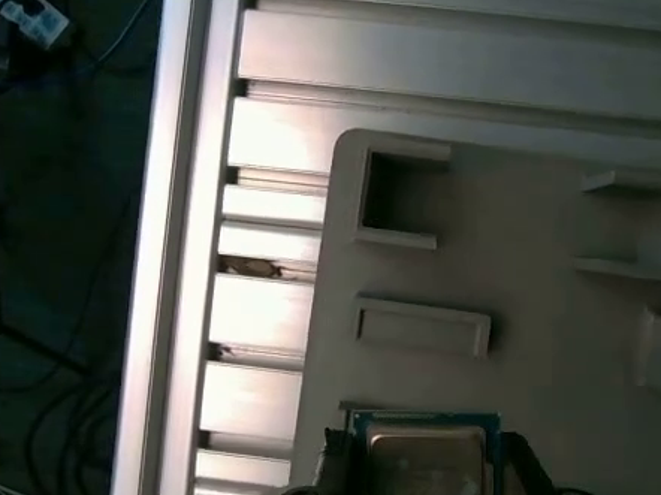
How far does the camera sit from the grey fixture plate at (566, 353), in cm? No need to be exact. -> 25
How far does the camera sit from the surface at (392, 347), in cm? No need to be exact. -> 25
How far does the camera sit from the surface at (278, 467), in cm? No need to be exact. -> 27
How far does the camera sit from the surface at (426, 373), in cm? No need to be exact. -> 25
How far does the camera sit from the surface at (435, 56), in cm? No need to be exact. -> 26
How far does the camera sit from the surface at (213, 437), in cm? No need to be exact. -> 28
